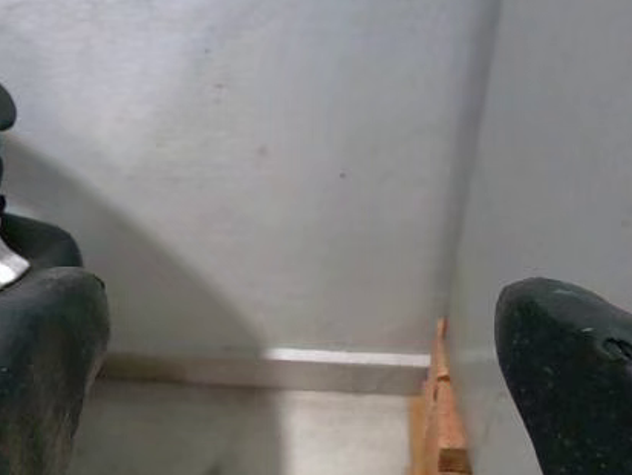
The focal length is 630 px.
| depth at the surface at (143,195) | 74.0 centimeters |
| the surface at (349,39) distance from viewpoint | 61.4 centimeters |
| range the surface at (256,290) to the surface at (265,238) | 8.9 centimeters |
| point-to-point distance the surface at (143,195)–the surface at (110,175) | 4.5 centimeters |
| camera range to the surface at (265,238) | 78.0 centimeters |
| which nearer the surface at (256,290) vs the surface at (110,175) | the surface at (110,175) |
